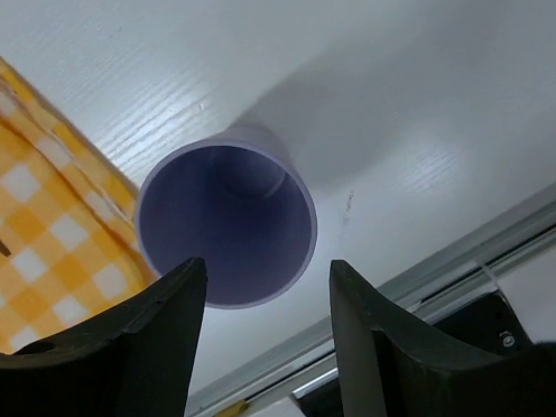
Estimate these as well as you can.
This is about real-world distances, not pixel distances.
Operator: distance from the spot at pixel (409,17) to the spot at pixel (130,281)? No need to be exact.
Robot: 11 in
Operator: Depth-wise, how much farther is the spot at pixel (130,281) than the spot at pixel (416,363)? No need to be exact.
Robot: 11 in
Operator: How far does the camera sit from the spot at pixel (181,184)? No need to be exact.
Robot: 10 in
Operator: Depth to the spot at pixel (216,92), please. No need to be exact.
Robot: 12 in
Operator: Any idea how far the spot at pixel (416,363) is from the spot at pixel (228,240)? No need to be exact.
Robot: 8 in
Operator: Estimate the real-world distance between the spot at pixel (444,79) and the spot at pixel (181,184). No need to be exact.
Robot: 8 in
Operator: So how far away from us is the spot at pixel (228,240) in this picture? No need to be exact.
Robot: 11 in
